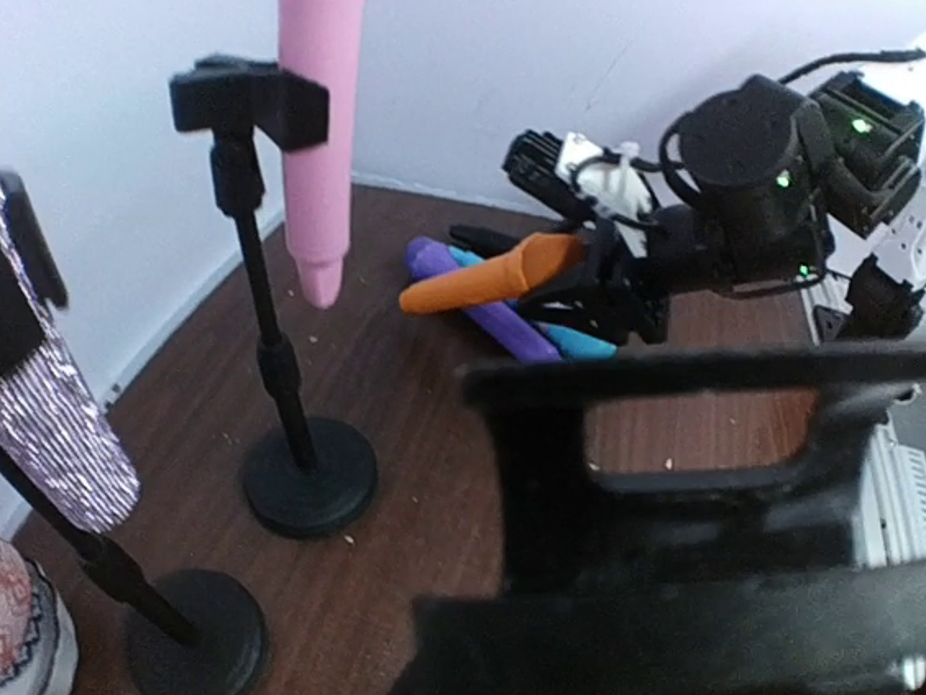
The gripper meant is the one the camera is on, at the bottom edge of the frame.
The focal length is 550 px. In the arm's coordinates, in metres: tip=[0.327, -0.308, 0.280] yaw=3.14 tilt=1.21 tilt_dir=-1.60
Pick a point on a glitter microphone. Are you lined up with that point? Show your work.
Glitter microphone: at (38, 409)
Spot straight below the gripper: below the image
Error right in the image ≈ -0.142 m
Error up in the image ≈ 0.052 m
Image right, in the arm's axes = (cos(yaw), sin(yaw)) = (cos(3.14), sin(3.14)) = (-1.000, 0.002)
Image up, in the arm's axes = (-sin(yaw), cos(yaw)) = (-0.002, -1.000)
Move = error right × image right + error up × image up = -0.142 × (-1.000, 0.002) + 0.052 × (-0.002, -1.000) = (0.142, -0.052) m
New position = tip + move = (0.327, -0.308) + (0.142, -0.052) = (0.469, -0.360) m
Distance to move = √(0.142² + (-0.052)²) = 0.151 m
Lined up (within 0.02 m)? 0.151 ≥ 0.02, so no
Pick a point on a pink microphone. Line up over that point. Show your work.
Pink microphone: at (319, 10)
Spot straight below the gripper: below the image
Error right in the image ≈ -0.081 m
Error up in the image ≈ 0.183 m
Image right, in the arm's axes = (cos(yaw), sin(yaw)) = (cos(3.14), sin(3.14)) = (-1.000, 0.002)
Image up, in the arm's axes = (-sin(yaw), cos(yaw)) = (-0.002, -1.000)
Move = error right × image right + error up × image up = -0.081 × (-1.000, 0.002) + 0.183 × (-0.002, -1.000) = (0.081, -0.183) m
New position = tip + move = (0.327, -0.308) + (0.081, -0.183) = (0.408, -0.491) m
Distance to move = √(0.081² + (-0.183)²) = 0.200 m
Already lined up (within 0.02 m)? 0.200 ≥ 0.02, so no
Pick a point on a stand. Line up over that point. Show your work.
Stand: at (309, 475)
Spot straight below the gripper: below the image
Error right in the image ≈ -0.145 m
Error up in the image ≈ 0.207 m
Image right, in the arm's axes = (cos(yaw), sin(yaw)) = (cos(3.14), sin(3.14)) = (-1.000, 0.002)
Image up, in the arm's axes = (-sin(yaw), cos(yaw)) = (-0.002, -1.000)
Move = error right × image right + error up × image up = -0.145 × (-1.000, 0.002) + 0.207 × (-0.002, -1.000) = (0.145, -0.207) m
New position = tip + move = (0.327, -0.308) + (0.145, -0.207) = (0.472, -0.515) m
Distance to move = √(0.145² + (-0.207)²) = 0.253 m
Already lined up (within 0.02 m)? 0.253 ≥ 0.02, so no
